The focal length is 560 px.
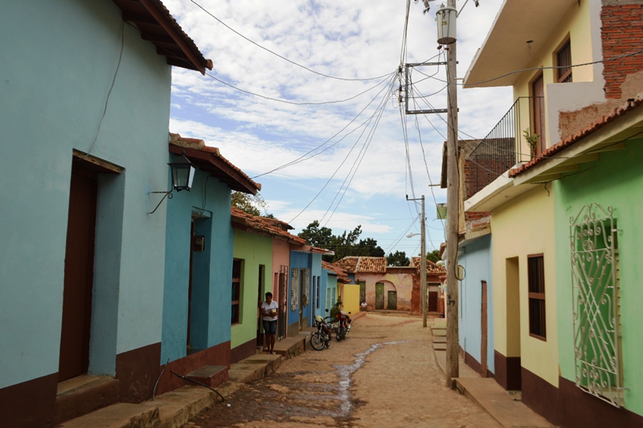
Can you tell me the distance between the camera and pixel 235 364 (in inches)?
468

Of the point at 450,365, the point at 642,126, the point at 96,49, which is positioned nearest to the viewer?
the point at 642,126

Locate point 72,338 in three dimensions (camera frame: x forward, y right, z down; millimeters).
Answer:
(6020, -2678, 1337)

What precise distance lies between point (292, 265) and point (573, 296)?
12576 mm

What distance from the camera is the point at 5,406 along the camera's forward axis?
4371 mm

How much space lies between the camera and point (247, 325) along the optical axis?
13.0 m

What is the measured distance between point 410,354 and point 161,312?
12.1 meters

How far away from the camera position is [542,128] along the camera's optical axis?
959 centimetres

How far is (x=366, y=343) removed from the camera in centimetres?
2144

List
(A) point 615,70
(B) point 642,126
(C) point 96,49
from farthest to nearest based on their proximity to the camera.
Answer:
(A) point 615,70 → (C) point 96,49 → (B) point 642,126

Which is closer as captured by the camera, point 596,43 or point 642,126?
point 642,126

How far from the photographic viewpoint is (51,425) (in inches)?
195

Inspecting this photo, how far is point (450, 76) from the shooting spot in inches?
473

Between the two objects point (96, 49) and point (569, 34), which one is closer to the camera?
point (96, 49)

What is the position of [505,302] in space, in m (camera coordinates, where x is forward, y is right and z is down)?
(10.66, 3.52, 1.68)

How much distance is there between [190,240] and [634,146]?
21.9 ft

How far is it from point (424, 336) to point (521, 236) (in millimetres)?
15588

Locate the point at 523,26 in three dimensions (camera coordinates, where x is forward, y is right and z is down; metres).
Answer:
(9.23, 3.34, -3.08)

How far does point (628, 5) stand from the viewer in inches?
308

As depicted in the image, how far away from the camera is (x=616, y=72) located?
7.68 meters

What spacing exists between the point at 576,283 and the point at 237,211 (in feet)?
24.5

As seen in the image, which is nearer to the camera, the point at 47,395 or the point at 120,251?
the point at 47,395

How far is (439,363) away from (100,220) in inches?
445
